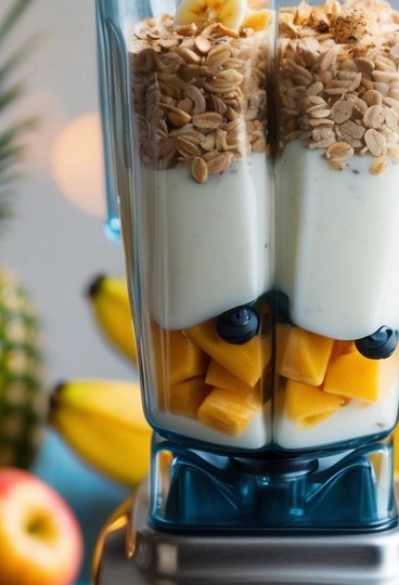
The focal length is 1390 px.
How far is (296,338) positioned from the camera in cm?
75

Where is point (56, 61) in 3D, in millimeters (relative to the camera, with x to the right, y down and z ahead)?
(-195, -318, 1921)

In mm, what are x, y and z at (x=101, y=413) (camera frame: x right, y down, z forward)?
(-86, 106, 1228)

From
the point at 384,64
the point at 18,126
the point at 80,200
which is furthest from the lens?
the point at 80,200

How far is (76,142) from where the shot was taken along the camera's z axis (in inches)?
77.3

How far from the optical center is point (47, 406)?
1389 mm

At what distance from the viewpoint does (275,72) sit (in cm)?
72

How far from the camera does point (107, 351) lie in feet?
6.83

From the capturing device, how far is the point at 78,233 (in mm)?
2005

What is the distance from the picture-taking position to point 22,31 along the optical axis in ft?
6.23

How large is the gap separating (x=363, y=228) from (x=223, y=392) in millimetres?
120

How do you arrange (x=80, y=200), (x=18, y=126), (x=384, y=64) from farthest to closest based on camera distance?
(x=80, y=200)
(x=18, y=126)
(x=384, y=64)

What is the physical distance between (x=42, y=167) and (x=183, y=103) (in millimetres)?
1280

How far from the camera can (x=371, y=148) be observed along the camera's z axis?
719mm

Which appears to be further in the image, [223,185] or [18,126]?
[18,126]

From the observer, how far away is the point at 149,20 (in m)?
0.75

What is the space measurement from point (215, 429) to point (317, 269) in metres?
0.11

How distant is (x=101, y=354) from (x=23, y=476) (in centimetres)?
95

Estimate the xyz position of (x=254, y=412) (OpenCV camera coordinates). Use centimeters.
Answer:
(3, 7, 77)

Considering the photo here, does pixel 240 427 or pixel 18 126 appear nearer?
pixel 240 427

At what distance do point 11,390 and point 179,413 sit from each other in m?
0.60

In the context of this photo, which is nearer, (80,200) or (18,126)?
(18,126)

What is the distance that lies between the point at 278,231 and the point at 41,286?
1321 millimetres
